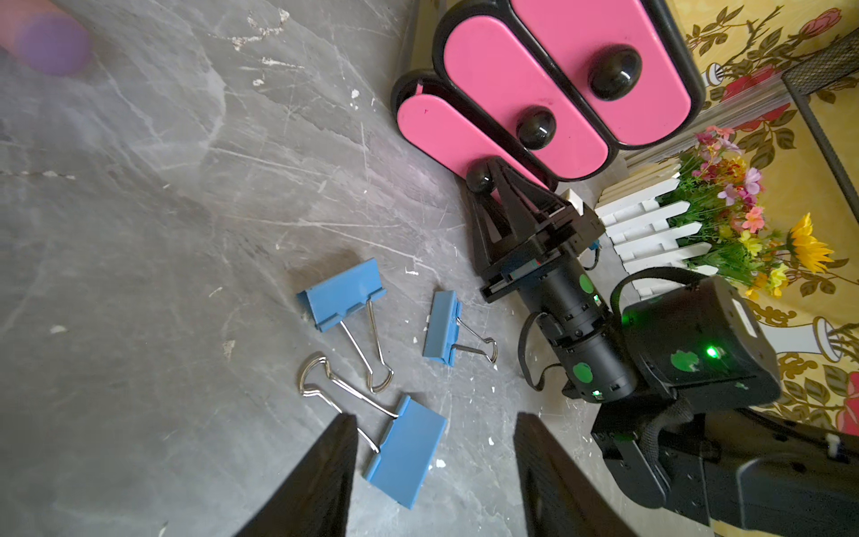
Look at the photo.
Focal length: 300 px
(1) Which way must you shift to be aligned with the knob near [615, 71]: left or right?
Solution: right
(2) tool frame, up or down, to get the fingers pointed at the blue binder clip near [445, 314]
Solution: down
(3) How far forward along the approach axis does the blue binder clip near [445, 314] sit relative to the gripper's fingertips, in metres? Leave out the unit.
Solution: 0.130
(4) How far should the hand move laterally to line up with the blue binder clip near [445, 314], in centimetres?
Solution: right: 1.2
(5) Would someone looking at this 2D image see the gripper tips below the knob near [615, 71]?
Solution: yes
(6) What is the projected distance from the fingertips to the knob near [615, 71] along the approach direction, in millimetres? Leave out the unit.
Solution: 153
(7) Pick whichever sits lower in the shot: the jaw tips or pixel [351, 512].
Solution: pixel [351, 512]
